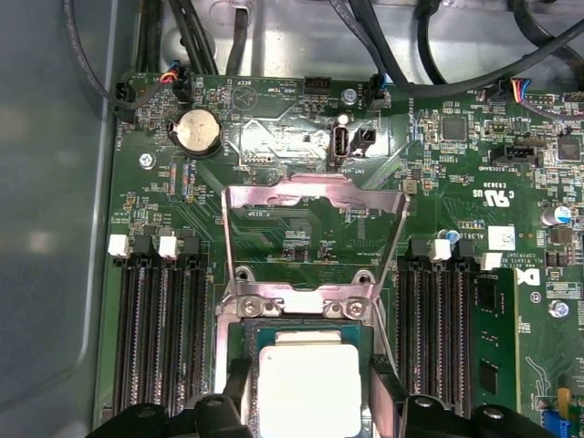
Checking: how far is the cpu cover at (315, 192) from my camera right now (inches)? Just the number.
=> 6.7
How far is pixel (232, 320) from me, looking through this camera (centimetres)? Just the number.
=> 16.0
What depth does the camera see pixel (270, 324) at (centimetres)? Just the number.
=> 15.8
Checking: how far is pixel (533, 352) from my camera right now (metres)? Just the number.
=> 0.166
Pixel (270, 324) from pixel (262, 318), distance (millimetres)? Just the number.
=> 5
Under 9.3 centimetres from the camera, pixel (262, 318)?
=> No.
